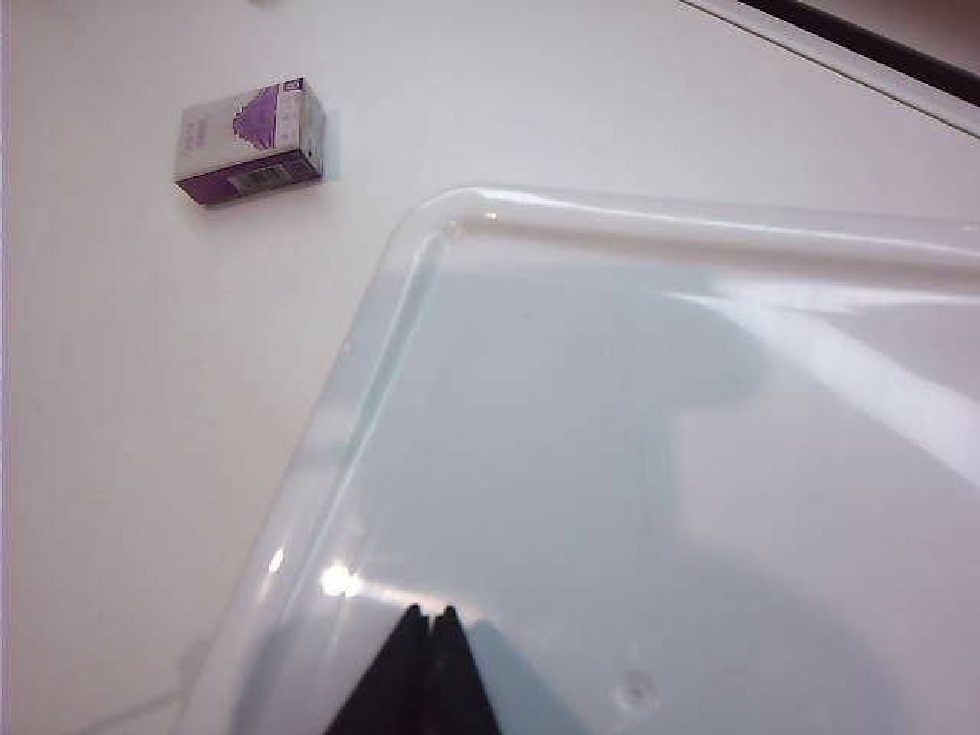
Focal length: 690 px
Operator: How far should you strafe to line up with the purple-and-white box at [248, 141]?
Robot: Left by 13.1 centimeters
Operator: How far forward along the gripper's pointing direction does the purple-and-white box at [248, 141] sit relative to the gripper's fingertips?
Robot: 31.4 centimeters
